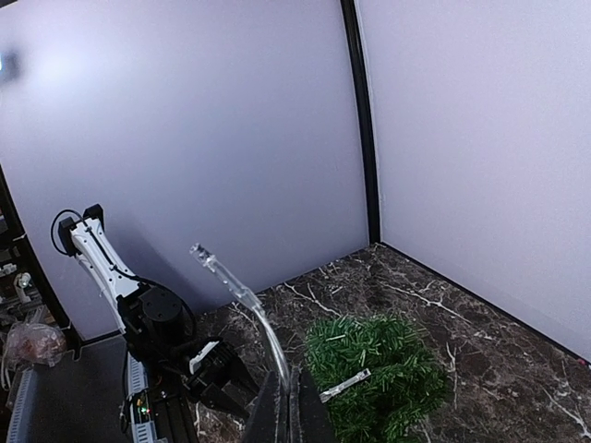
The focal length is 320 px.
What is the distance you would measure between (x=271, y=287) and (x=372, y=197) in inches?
17.15

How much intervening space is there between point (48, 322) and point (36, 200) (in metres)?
0.46

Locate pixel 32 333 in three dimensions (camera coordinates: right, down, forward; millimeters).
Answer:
(-736, 323, 674)

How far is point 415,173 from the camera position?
824 mm

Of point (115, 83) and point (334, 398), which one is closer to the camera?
point (334, 398)

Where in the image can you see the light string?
(235, 287)

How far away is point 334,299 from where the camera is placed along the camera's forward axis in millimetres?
807

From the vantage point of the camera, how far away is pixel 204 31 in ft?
2.17

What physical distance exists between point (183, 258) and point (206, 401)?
489 millimetres

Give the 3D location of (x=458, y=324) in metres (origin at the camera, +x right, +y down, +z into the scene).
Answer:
(0.393, 0.234, 0.627)

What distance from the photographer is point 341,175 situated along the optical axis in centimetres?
96.5

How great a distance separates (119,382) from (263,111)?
771 mm

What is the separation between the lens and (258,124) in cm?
80.1

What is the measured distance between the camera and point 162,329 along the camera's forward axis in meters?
0.40

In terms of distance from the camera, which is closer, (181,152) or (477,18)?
(477,18)

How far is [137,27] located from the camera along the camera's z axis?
590 mm

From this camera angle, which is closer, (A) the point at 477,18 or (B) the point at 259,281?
(A) the point at 477,18

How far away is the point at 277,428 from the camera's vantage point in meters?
0.06
